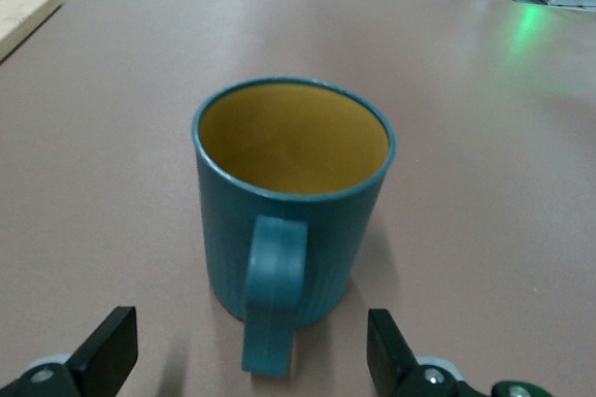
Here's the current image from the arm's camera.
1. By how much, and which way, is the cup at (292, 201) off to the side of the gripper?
1.5 cm right
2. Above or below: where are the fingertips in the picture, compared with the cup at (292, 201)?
below
